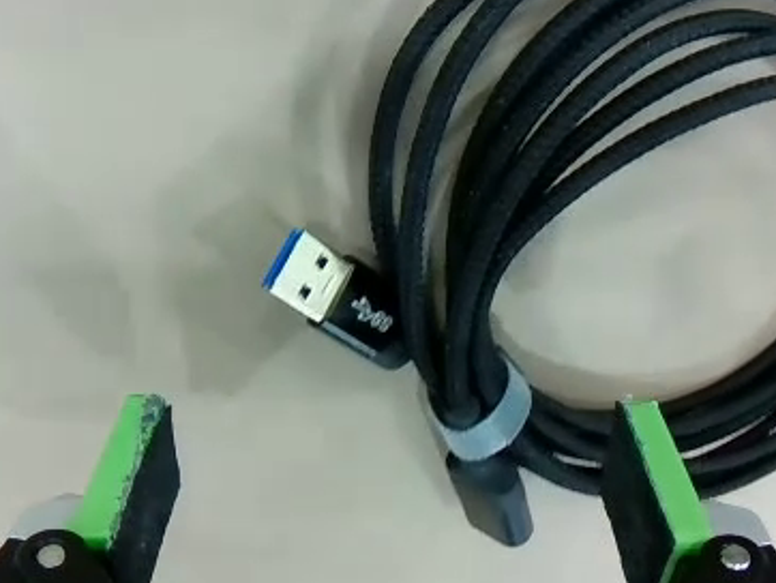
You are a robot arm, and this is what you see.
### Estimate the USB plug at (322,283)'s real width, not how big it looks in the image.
0.014 m

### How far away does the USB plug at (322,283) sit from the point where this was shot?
0.136 m

